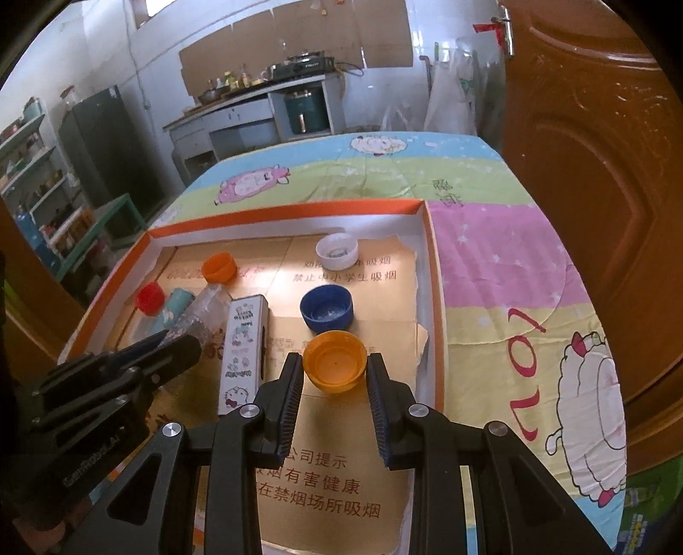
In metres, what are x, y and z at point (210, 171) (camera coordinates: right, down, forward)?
(-0.254, -0.242, 0.447)

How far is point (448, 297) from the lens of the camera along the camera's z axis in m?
0.161

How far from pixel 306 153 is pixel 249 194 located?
13.3 centimetres

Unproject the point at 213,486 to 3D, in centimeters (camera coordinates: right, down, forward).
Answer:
(-3.0, 4.7, 4.6)

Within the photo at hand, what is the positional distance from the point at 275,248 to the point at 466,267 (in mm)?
153

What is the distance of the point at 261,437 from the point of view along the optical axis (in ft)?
0.234

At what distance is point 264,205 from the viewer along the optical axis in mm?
284

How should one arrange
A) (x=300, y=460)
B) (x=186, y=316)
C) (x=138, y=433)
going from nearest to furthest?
(x=138, y=433), (x=300, y=460), (x=186, y=316)

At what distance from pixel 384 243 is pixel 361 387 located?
0.109 metres

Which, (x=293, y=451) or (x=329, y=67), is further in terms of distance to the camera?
(x=329, y=67)

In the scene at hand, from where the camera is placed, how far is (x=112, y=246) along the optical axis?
1613mm

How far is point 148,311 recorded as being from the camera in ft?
0.635

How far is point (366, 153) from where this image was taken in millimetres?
339

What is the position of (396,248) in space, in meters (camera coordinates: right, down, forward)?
(0.043, -0.032, 0.187)

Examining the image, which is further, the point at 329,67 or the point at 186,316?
the point at 329,67

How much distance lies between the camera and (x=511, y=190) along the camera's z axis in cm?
23.7

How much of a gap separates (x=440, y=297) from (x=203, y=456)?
0.392 feet

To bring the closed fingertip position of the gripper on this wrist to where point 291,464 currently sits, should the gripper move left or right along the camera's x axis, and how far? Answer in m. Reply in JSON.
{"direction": "left", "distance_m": 0.023}

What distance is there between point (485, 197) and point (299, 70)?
4.534ft

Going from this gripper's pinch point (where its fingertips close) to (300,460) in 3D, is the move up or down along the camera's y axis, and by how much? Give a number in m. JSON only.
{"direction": "down", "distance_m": 0.046}

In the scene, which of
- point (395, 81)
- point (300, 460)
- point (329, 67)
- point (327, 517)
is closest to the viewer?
point (327, 517)

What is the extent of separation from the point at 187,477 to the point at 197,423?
8.5 cm

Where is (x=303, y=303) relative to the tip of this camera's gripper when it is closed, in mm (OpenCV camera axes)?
(-20, -30, 23)

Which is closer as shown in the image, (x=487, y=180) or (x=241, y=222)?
(x=241, y=222)

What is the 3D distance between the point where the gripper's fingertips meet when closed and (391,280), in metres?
0.068

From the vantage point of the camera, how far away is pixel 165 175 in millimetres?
2133

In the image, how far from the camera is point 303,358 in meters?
0.125
